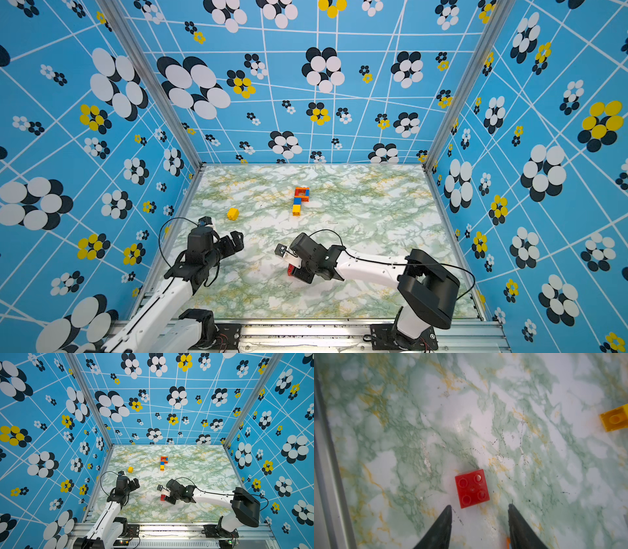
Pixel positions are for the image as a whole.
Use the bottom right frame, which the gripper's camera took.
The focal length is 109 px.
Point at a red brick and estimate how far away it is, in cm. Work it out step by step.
Location: (471, 487)
Opposite edges: (457, 492), (486, 485)
Span in the image = √((486 - 457)² + (492 - 485)²) = 30 px
Real span ≈ 3.2 cm
Distance = focal length · real span / span in the image = 109 · 3.2 / 30 = 11.6 cm
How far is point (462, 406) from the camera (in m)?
0.165
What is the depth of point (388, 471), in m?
0.142
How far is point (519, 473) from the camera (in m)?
0.163
